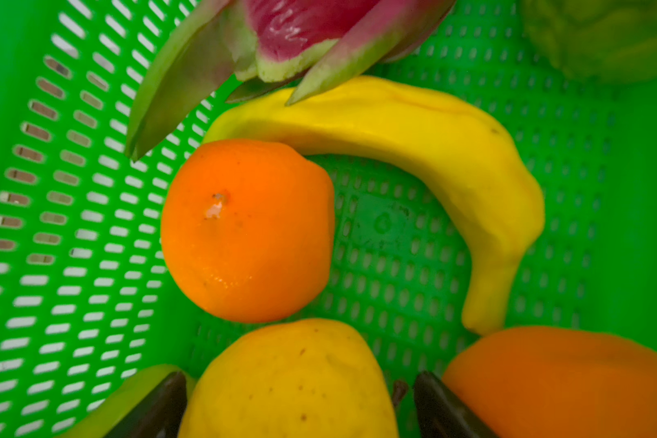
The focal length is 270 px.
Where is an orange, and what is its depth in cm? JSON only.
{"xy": [246, 228], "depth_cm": 9.3}
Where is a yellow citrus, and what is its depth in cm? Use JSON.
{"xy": [288, 407], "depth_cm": 6.8}
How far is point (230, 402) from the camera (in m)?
0.07
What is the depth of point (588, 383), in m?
0.07
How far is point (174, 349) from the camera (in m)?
0.15
